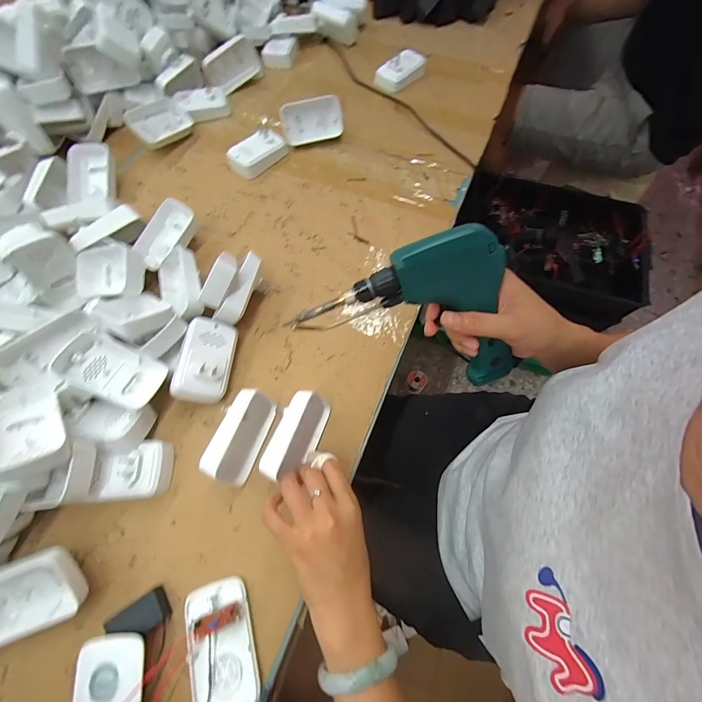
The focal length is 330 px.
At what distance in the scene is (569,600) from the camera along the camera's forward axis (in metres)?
0.197

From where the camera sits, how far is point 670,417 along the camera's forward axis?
0.651 ft

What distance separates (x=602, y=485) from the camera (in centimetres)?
21.6

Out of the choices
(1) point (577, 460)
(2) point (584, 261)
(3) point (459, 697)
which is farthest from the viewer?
(2) point (584, 261)

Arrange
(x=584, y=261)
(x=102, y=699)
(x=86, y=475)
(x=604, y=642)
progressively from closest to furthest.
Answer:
(x=604, y=642), (x=102, y=699), (x=86, y=475), (x=584, y=261)

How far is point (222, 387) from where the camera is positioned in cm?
38.2

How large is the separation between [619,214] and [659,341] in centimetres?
94.5

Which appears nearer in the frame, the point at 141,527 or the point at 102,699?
the point at 102,699

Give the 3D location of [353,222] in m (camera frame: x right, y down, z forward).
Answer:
(0.003, -0.194, 0.506)

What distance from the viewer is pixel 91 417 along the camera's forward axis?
0.352 meters

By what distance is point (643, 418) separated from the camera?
0.703ft

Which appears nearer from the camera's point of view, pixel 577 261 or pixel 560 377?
pixel 560 377

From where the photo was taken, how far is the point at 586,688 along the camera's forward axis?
0.567ft

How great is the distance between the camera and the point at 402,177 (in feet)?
1.769

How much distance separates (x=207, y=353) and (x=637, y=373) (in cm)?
39.6

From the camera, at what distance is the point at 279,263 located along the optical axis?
0.480 metres

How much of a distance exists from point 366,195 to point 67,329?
0.431 m

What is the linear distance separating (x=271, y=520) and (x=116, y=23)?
74.2 centimetres

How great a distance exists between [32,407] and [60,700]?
26.3 centimetres

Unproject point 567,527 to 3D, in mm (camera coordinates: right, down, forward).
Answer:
(143, 116, 221)

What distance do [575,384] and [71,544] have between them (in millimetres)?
502

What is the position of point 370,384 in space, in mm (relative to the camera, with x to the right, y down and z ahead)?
(24, 41, 406)

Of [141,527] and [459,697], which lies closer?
[141,527]
